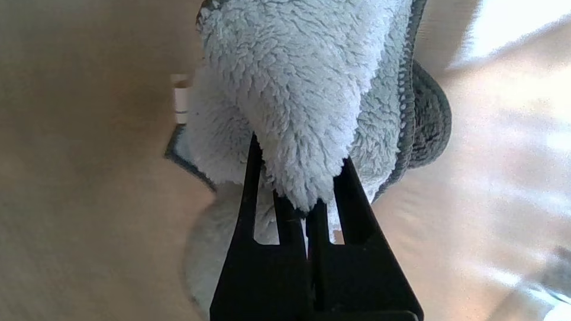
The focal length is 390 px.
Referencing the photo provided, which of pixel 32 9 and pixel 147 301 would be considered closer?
pixel 32 9

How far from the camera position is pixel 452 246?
0.555 metres

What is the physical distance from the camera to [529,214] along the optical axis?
729 millimetres

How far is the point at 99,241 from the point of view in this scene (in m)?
0.229

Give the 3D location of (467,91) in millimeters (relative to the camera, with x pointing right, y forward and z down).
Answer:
(225, 487, -86)

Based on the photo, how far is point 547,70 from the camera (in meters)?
0.611

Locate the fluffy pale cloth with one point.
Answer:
(297,64)

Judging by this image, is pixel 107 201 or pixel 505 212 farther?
pixel 505 212

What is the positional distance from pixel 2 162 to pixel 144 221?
8.8cm

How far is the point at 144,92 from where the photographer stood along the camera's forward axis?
0.768ft

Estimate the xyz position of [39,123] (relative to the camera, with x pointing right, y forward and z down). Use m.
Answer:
(-0.133, 0.198, -0.020)

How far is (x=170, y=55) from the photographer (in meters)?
0.241

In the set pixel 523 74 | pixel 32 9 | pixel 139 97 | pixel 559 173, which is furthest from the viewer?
pixel 559 173

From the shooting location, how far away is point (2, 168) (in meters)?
0.190

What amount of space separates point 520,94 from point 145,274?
0.585 meters

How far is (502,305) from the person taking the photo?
75.7 centimetres

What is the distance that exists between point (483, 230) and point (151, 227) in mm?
540

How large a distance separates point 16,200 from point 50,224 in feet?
0.074
